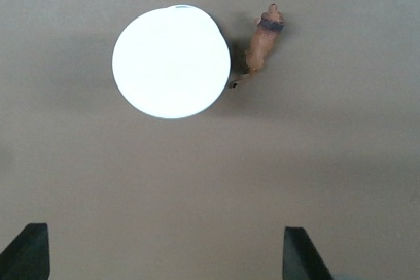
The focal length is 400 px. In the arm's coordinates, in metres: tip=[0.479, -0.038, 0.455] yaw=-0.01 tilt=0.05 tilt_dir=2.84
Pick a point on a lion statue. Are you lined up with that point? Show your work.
Lion statue: pixel (263, 44)
Going straight down, the gripper lands at: (199, 116)
Gap right in the image ≈ 0.092 m
Gap up in the image ≈ 0.107 m
Image right, in the arm's axes = (cos(yaw), sin(yaw)) = (cos(-0.01), sin(-0.01)) = (1.000, -0.010)
Image up, in the arm's axes = (-sin(yaw), cos(yaw)) = (0.010, 1.000)
Move = gap right × image right + gap up × image up = 0.092 × (1.000, -0.010) + 0.107 × (0.010, 1.000) = (0.093, 0.106) m
Target = tip + move = (0.479, -0.038) + (0.093, 0.106) = (0.572, 0.068) m
Distance to move = √(0.093² + 0.106²) = 0.141 m
Lined up (within 0.02 m)? 0.141 ≥ 0.02, so no
